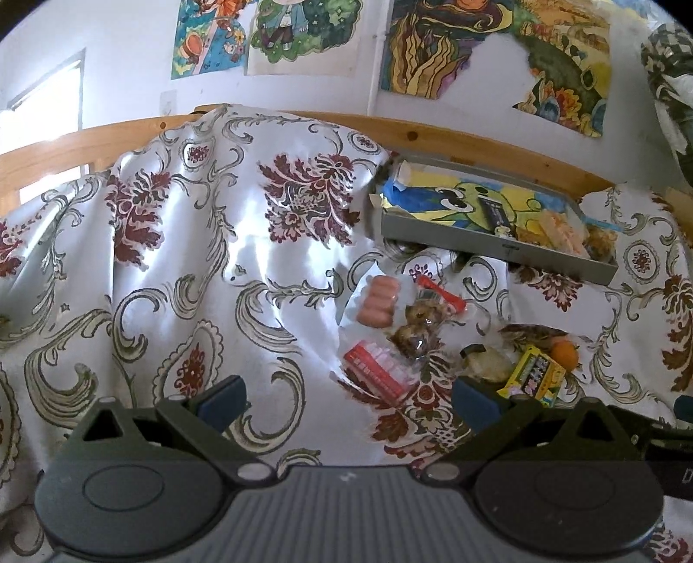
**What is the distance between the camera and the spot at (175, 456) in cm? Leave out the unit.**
5.8

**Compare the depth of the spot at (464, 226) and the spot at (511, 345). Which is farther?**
spot at (464, 226)

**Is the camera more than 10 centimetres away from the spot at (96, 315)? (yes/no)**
yes

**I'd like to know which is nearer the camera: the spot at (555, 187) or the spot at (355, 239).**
spot at (355, 239)

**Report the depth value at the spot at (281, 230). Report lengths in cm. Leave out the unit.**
36.5

